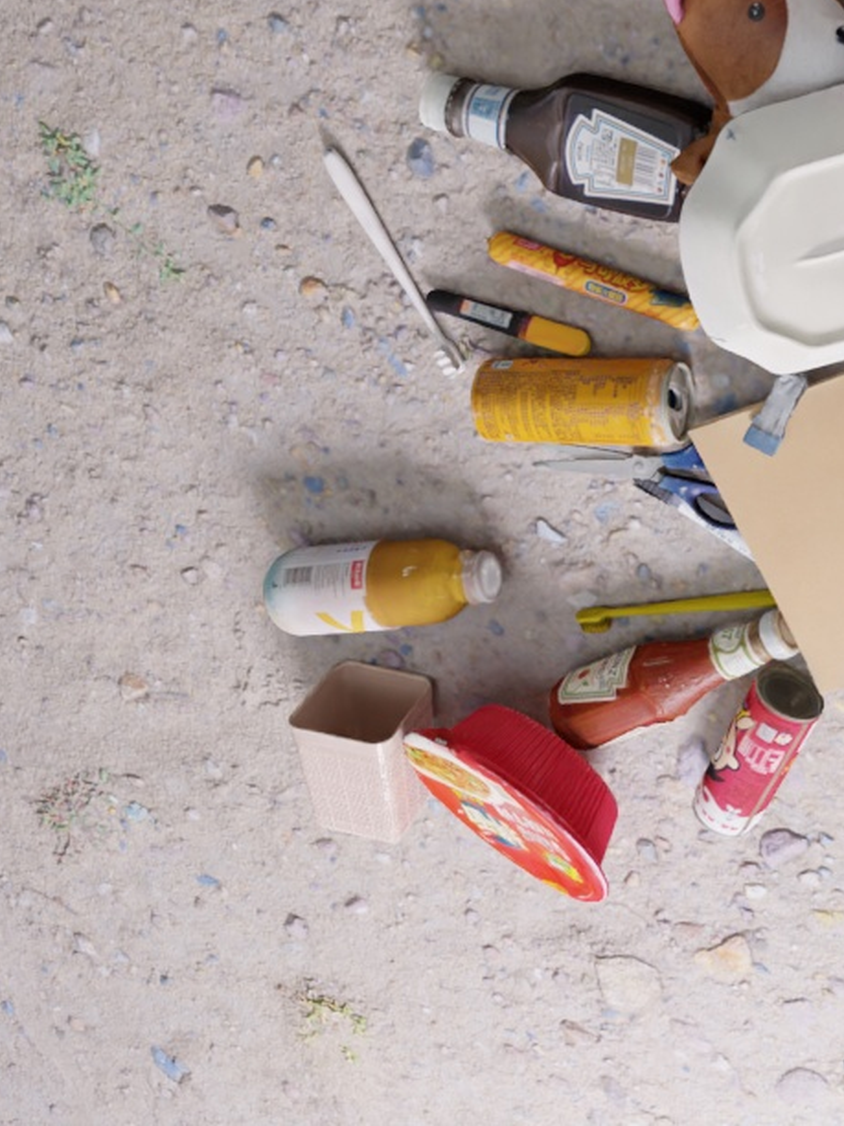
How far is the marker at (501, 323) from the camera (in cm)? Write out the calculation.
Opposite edges: (425, 298), (593, 348)
Actual span across the line of sight ≈ 12.0 cm
Apparent span = sqrt((593 - 425)^2 + (348 - 298)^2) = 175 px
Focal length ≈ 1690 px
Distance = focal length * actual span / apparent span = 1690 * 12.0 / 175 = 115.9 cm
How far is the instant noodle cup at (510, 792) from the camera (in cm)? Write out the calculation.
Opposite edges: (405, 736), (606, 894)
Actual span across the line of sight ≈ 19.4 cm
Apparent span = sqrt((606 - 405)^2 + (894 - 736)^2) = 256 px
Distance = focal length * actual span / apparent span = 1690 * 19.4 / 256 = 128.1 cm
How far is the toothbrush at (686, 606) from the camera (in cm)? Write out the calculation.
Opposite edges: (577, 622), (773, 595)
Actual span across the line of sight ≈ 14.2 cm
Apparent span = sqrt((773 - 577)^2 + (622 - 595)^2) = 198 px
Distance = focal length * actual span / apparent span = 1690 * 14.2 / 198 = 121.2 cm
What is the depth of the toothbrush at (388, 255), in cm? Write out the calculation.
Opposite edges: (323, 142), (461, 370)
Actual span across the line of sight ≈ 18.5 cm
Apparent span = sqrt((461 - 323)^2 + (370 - 142)^2) = 267 px
Distance = focal length * actual span / apparent span = 1690 * 18.5 / 267 = 117.1 cm
